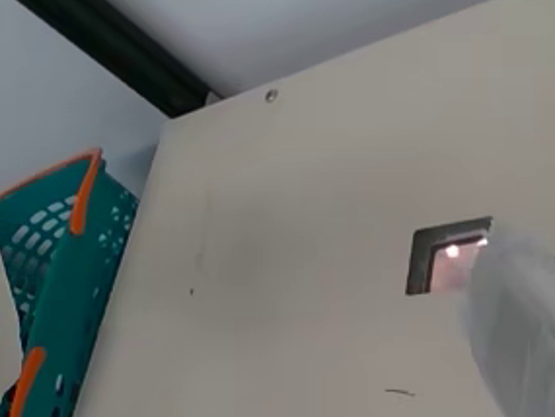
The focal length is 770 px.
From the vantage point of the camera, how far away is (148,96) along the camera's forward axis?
86.1 cm

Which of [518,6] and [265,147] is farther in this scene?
[265,147]

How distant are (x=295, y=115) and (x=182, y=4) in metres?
0.18

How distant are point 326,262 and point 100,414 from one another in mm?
274

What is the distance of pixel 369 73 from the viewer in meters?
0.68

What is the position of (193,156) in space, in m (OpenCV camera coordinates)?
(-0.086, -0.052, 0.803)

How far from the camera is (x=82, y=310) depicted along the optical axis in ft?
2.51

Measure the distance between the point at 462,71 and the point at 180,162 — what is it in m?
0.33

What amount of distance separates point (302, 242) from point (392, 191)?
8.8 cm

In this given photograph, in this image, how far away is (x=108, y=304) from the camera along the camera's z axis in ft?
2.56

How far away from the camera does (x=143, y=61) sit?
825 millimetres

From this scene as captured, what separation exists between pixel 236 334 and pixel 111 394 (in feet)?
0.53

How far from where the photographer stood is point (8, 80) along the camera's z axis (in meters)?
0.97

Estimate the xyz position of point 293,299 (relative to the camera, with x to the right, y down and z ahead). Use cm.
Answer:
(1.2, 7.2, 60.2)

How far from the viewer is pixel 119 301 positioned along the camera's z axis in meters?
0.77

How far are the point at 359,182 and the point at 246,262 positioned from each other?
0.12 meters

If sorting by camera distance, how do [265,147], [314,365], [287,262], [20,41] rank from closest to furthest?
1. [314,365]
2. [287,262]
3. [265,147]
4. [20,41]

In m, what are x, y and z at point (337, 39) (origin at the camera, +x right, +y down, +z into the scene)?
(0.059, -0.164, 0.770)

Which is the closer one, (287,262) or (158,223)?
(287,262)

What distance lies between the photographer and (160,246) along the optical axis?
0.77 metres

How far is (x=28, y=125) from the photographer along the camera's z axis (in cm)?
106.1

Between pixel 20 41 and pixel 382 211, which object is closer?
pixel 382 211

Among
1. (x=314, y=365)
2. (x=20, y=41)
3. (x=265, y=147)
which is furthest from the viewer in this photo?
(x=20, y=41)
